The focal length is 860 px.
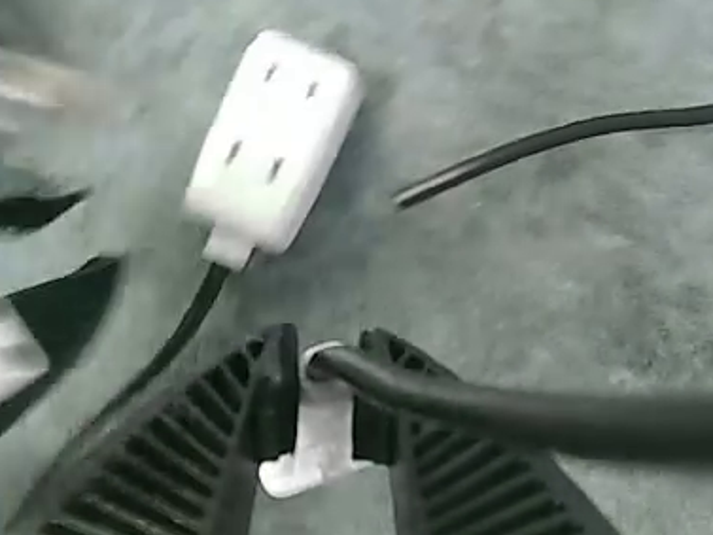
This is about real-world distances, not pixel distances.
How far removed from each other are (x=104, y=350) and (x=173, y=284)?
0.026m

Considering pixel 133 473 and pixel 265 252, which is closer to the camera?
pixel 133 473

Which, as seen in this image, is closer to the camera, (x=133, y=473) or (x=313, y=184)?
(x=133, y=473)

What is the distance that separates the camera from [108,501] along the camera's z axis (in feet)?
0.308

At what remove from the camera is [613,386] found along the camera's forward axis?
0.232 metres

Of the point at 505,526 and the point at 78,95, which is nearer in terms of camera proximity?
the point at 505,526

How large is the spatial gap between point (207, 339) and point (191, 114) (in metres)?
0.069

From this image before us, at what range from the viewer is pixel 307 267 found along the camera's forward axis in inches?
9.74

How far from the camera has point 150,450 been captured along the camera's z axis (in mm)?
102

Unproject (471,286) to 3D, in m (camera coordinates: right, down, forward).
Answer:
(0.032, 0.005, 0.242)

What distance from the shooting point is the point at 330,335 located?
0.243 m

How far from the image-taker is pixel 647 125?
24.4cm

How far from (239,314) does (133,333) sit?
0.031 metres

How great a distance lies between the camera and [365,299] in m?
0.244

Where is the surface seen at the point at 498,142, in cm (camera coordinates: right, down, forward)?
(4.2, -3.7, 24.9)

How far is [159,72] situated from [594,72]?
0.133 meters

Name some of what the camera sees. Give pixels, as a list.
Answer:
- white plug (311, 448)

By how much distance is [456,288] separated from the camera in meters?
0.242
